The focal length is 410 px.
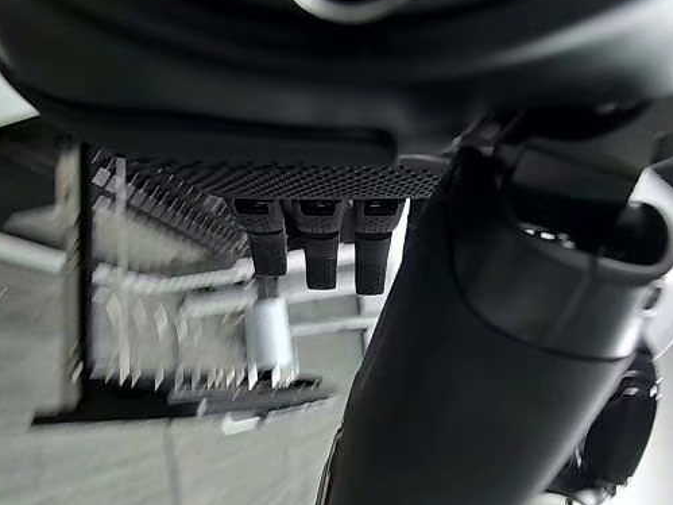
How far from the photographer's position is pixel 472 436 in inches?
2.75

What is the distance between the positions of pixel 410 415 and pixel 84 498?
1057 millimetres

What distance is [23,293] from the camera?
818 millimetres

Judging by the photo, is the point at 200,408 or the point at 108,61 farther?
the point at 200,408

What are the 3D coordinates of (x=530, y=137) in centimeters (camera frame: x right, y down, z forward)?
(2.7, -1.6, 5.7)

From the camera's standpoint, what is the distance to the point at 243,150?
0.07 m

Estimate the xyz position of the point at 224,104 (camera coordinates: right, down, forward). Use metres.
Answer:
(-0.015, -0.019, 0.057)

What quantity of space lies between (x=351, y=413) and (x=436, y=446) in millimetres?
21

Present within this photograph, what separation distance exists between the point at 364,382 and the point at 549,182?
0.05 m

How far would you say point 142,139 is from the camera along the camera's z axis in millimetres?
64

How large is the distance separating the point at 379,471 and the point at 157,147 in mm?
74

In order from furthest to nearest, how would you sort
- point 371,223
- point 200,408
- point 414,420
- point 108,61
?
point 200,408 → point 371,223 → point 414,420 → point 108,61

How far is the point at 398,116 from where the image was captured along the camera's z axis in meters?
0.06

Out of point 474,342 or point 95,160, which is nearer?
point 474,342

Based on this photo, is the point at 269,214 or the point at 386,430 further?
the point at 269,214

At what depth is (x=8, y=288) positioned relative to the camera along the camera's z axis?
31.22 inches

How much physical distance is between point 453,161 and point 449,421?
4.5cm

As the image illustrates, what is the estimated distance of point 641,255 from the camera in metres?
0.06

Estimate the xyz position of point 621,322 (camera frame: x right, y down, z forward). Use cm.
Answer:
(4.0, 1.0, 5.6)

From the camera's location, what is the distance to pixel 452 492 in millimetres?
76

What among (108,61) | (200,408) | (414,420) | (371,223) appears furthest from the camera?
(200,408)

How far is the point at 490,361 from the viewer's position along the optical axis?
0.06 m

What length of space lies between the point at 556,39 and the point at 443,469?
0.07 meters
